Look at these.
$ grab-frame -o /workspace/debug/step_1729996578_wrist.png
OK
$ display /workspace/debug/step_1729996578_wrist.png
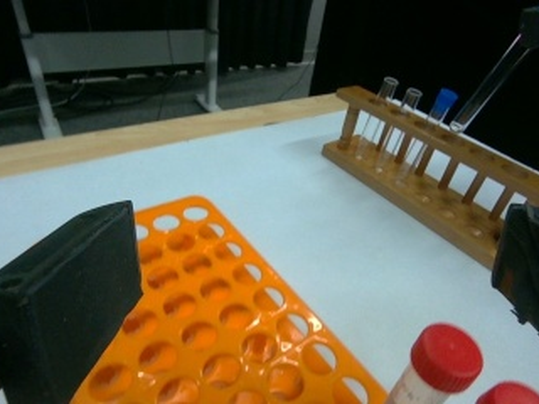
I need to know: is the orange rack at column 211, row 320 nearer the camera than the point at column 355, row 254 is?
yes
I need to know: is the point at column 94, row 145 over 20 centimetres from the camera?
yes
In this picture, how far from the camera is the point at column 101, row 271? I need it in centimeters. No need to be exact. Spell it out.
seven centimetres
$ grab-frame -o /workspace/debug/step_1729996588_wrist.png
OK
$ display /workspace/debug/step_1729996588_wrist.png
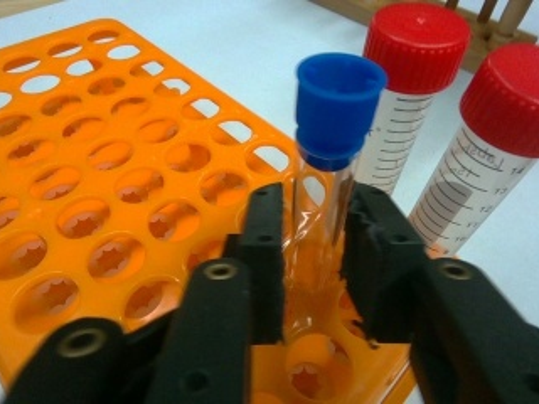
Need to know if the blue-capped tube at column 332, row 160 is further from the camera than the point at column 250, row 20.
no
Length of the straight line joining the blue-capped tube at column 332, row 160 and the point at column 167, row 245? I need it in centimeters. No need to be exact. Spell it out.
eight centimetres
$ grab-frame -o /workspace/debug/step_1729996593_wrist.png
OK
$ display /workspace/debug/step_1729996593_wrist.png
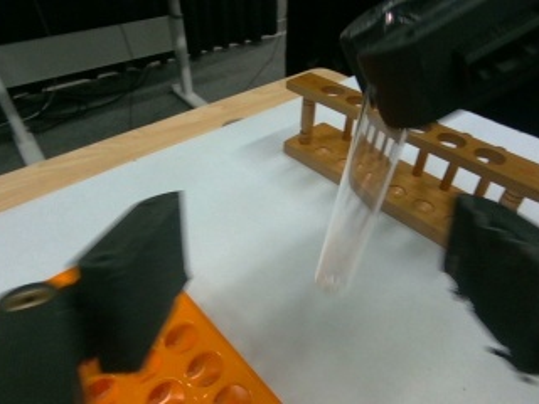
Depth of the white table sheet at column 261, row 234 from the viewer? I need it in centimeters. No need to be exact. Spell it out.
thirty-two centimetres
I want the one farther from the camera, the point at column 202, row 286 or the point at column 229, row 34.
the point at column 229, row 34
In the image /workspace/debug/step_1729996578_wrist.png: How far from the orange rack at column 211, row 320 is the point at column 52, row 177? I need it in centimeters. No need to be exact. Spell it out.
twenty-five centimetres
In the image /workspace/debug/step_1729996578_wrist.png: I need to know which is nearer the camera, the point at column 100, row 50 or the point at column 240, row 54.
the point at column 100, row 50
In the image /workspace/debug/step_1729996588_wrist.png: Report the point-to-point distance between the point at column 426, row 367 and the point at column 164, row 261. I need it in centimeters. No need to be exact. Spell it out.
eight centimetres
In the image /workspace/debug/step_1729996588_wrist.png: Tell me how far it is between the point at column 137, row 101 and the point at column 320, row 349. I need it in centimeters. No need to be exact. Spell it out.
fourteen centimetres
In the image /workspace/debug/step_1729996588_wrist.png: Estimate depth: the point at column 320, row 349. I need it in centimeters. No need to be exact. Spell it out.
nine centimetres
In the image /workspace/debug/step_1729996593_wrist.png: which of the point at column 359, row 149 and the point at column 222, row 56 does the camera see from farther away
the point at column 222, row 56
